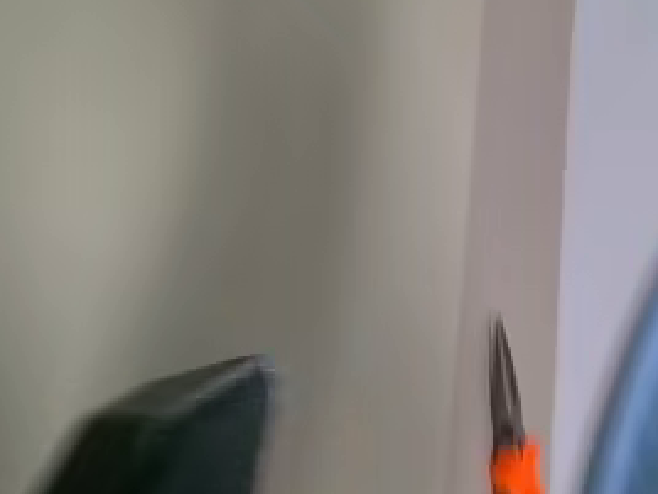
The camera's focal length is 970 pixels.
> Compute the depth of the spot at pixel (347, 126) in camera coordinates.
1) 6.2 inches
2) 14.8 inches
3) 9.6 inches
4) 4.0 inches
2
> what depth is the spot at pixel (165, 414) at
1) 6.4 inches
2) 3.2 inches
2
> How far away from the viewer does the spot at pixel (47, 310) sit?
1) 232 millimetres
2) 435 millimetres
1
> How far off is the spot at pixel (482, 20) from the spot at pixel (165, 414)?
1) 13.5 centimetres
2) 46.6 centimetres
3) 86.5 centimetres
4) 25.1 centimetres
2
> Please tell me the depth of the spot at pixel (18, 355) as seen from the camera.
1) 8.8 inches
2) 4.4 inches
1
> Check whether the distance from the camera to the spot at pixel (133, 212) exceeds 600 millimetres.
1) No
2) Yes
1
